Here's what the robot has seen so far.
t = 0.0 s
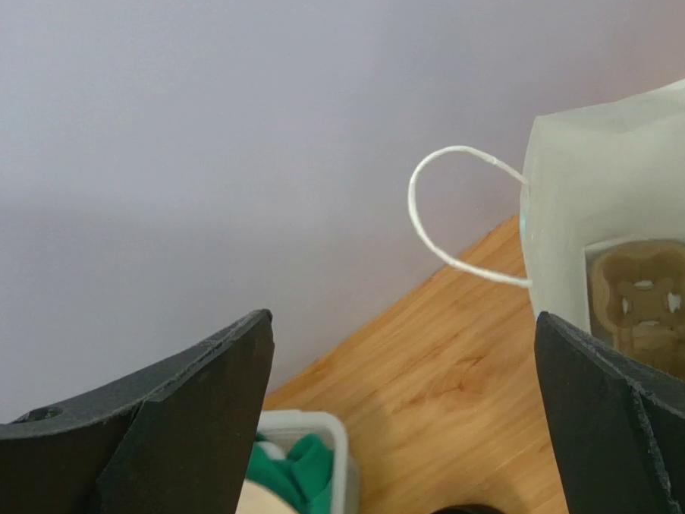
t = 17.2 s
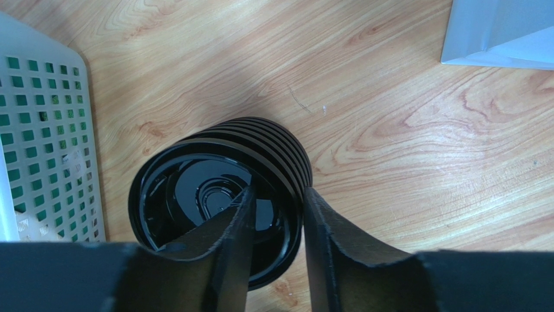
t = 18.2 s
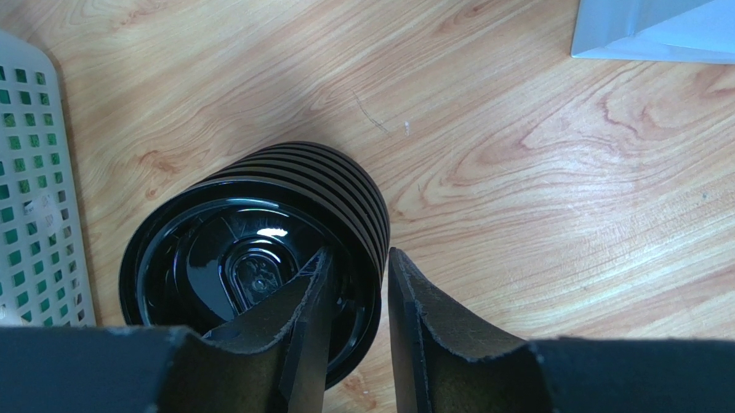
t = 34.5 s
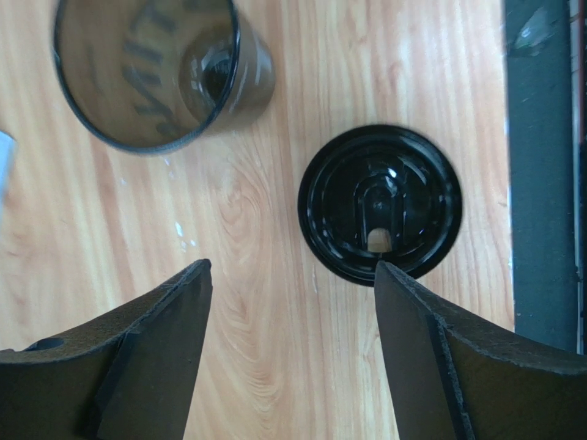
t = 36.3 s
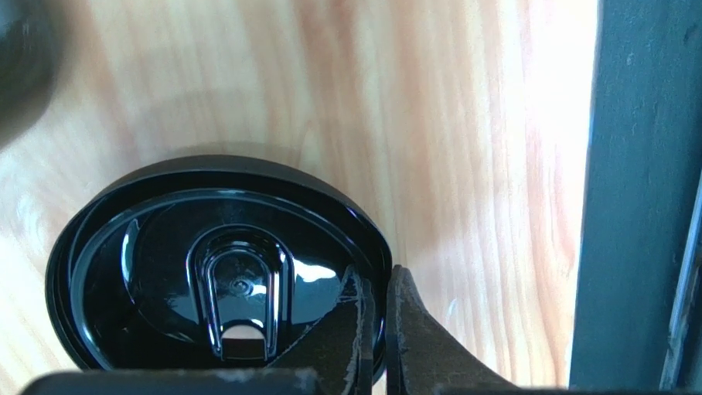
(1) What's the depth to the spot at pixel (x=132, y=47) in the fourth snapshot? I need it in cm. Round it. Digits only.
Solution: 21
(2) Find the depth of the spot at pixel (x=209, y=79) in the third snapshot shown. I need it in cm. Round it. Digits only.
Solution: 22
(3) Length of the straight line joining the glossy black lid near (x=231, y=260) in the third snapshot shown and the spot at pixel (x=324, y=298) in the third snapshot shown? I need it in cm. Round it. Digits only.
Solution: 6
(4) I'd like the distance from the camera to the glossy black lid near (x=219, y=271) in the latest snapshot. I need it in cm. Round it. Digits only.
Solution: 15
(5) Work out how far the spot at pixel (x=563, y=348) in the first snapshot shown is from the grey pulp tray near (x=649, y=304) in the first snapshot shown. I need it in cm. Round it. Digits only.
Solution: 38
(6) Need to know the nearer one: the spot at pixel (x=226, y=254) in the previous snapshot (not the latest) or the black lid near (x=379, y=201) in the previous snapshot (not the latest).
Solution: black lid near (x=379, y=201) in the previous snapshot (not the latest)
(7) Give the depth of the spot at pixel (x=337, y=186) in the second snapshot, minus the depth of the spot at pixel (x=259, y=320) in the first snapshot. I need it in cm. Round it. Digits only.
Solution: 8
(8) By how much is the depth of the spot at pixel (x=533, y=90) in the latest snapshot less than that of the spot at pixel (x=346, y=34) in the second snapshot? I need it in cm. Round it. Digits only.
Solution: 7
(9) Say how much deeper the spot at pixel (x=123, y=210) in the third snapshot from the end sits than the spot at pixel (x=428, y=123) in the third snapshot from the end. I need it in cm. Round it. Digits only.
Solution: 4
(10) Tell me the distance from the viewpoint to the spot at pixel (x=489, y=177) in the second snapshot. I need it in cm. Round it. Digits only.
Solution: 20
